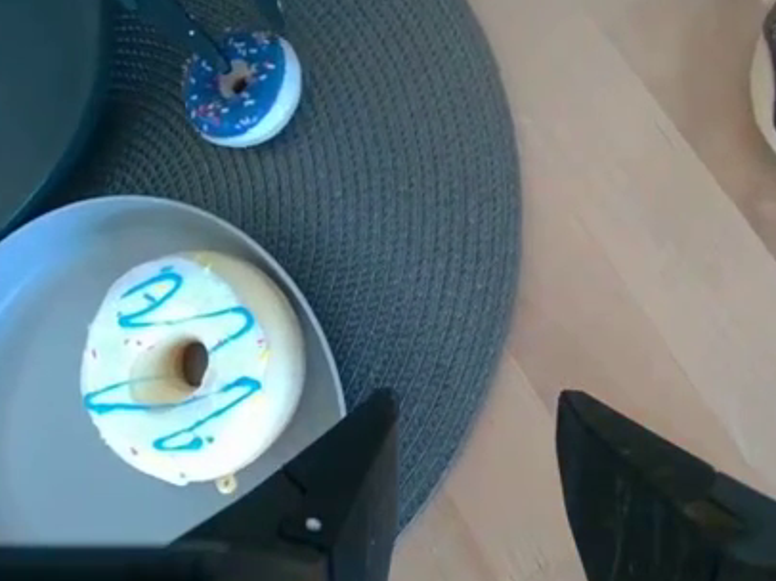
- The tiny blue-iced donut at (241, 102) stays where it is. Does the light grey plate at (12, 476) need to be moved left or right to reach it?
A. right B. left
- A. right
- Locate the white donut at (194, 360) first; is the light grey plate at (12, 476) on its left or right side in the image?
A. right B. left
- B. left
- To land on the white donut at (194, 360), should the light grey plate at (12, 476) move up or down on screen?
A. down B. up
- B. up
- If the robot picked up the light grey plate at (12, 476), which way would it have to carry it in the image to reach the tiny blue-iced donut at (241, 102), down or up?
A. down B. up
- B. up
